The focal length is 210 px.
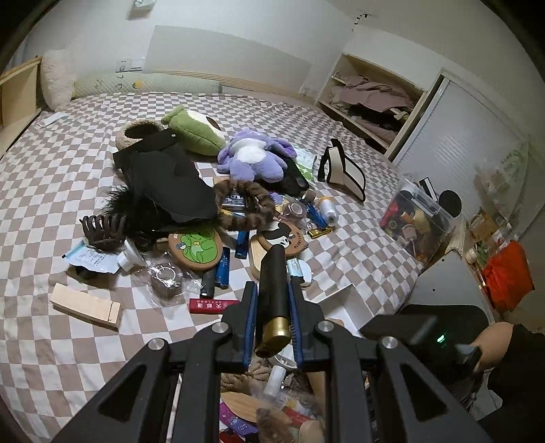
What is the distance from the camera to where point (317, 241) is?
0.480 m

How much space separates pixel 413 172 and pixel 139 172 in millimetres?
1457

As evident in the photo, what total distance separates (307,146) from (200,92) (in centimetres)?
68.7

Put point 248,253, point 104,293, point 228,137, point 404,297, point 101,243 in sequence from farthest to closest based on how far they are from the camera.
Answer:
point 228,137, point 404,297, point 248,253, point 101,243, point 104,293

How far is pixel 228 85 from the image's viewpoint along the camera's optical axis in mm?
1111

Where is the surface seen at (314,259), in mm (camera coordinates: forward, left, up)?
(434, -92, -54)

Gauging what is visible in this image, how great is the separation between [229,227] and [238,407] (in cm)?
28.5

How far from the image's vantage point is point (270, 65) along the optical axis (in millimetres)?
1113

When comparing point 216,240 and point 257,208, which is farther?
point 257,208

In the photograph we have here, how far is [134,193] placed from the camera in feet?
0.958

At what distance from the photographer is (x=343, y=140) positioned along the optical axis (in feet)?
3.852

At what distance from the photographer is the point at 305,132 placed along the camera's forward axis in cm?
100.8

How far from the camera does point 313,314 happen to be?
86mm

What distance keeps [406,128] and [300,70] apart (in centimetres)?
89.2

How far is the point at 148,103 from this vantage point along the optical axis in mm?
695

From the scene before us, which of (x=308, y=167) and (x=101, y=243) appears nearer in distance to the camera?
(x=101, y=243)

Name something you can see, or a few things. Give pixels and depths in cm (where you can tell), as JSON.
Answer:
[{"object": "white container", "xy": [342, 293], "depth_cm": 35.5}, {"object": "green plush", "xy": [194, 131], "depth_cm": 46.7}, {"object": "gold cap", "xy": [276, 334], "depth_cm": 8.4}, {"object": "green round board", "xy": [197, 246], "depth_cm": 32.8}, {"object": "red box", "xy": [213, 305], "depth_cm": 28.7}, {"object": "checked bedspread", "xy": [51, 170]}]

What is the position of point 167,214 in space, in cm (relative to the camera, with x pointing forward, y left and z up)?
(31.1, 16.7, 3.2)
